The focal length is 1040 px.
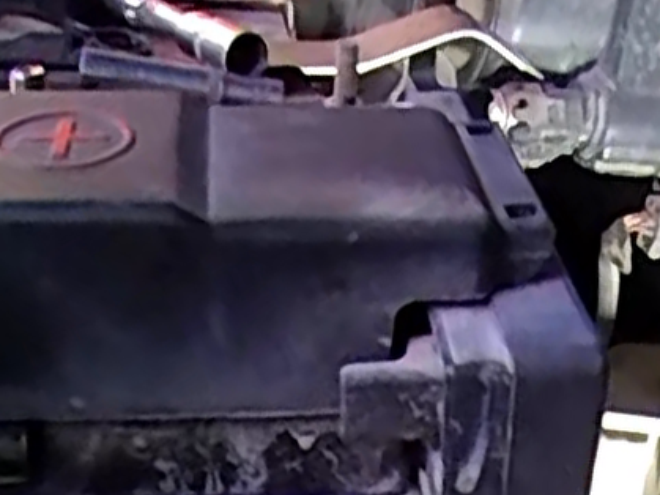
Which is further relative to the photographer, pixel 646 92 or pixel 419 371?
pixel 646 92

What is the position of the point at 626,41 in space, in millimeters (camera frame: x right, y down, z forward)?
(136, -94, 483)

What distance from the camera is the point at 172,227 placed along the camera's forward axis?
0.144 m

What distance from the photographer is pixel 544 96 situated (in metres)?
0.493

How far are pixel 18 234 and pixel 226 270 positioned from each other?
0.029 m

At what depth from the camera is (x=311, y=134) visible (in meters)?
0.174

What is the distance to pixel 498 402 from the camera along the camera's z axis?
0.486ft

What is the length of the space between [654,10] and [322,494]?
1.208ft

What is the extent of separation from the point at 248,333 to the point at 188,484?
0.032 m

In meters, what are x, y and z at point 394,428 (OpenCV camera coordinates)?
(0.010, 0.027, 0.158)

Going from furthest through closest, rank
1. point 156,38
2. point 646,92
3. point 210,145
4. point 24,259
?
1. point 646,92
2. point 156,38
3. point 210,145
4. point 24,259

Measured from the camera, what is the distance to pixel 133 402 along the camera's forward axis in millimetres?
157

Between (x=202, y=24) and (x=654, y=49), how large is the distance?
0.280 m

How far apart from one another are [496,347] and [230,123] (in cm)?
5.9

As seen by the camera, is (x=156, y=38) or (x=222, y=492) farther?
(x=156, y=38)

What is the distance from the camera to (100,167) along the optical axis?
15.2 centimetres

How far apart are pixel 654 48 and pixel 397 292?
1.227ft

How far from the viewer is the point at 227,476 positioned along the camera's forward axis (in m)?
0.169

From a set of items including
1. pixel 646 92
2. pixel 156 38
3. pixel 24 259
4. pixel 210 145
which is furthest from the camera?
pixel 646 92

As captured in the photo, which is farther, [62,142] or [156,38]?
[156,38]

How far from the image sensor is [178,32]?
28.5 cm

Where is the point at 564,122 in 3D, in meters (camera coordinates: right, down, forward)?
(0.111, -0.059, 0.495)

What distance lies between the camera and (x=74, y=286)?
147mm
